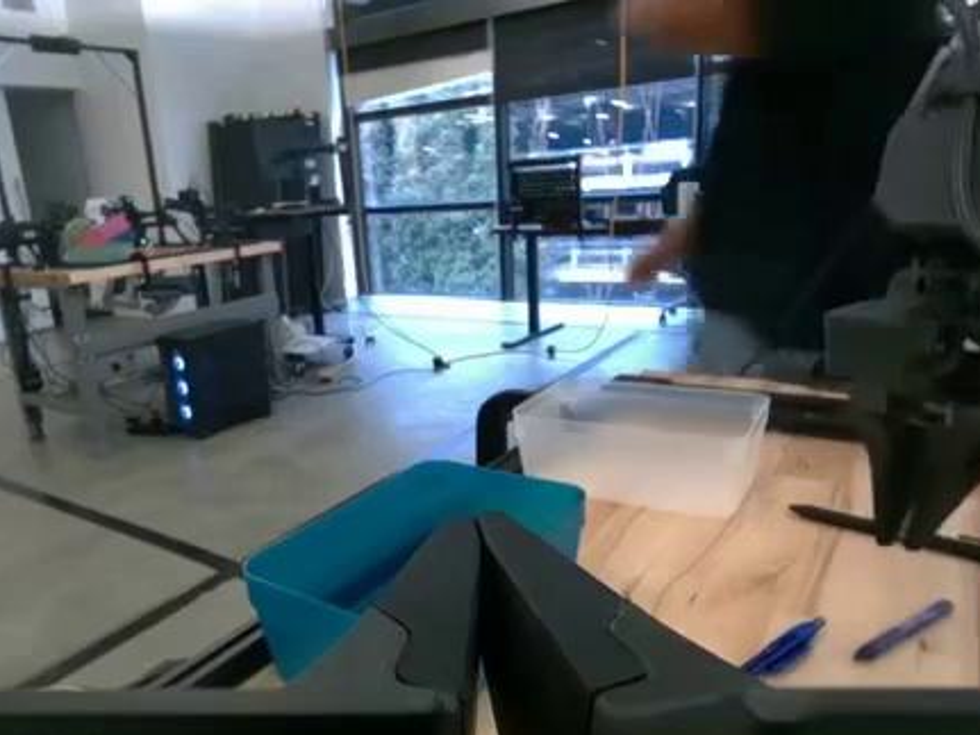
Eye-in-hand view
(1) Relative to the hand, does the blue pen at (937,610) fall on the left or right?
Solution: Right, judging by the image.
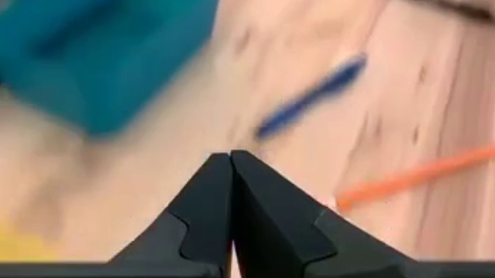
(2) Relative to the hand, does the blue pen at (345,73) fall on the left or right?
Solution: Right, judging by the image.
